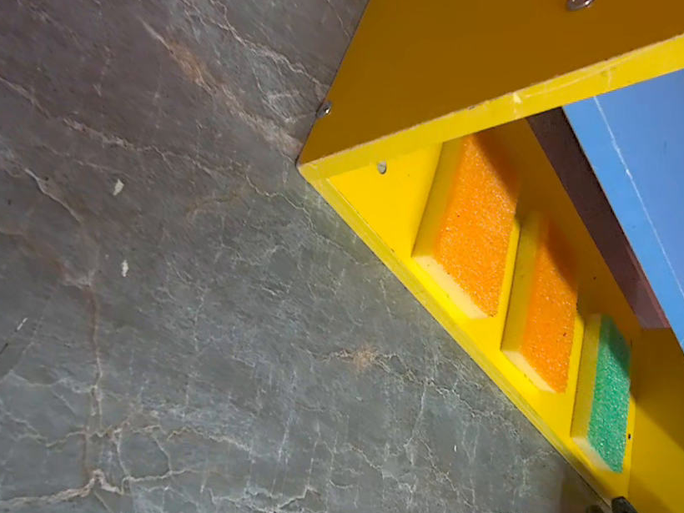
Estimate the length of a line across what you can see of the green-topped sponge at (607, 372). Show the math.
Physical size ~ 11.4 cm
Endpoints: (597, 455), (614, 324)
Apparent size = sqrt((614 - 597)**2 + (455 - 324)**2) = 132 px
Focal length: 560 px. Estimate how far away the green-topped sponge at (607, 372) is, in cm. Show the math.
Depth = focal length * physical size / apparent size = 560 * 11.4 / 132 = 48.4 cm
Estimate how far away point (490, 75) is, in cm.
21.9
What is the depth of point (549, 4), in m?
0.220
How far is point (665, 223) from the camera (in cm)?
24.8
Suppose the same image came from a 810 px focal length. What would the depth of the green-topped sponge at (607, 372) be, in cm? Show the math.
Depth = focal length * physical size / apparent size = 810 * 11.4 / 132 = 70.0 cm
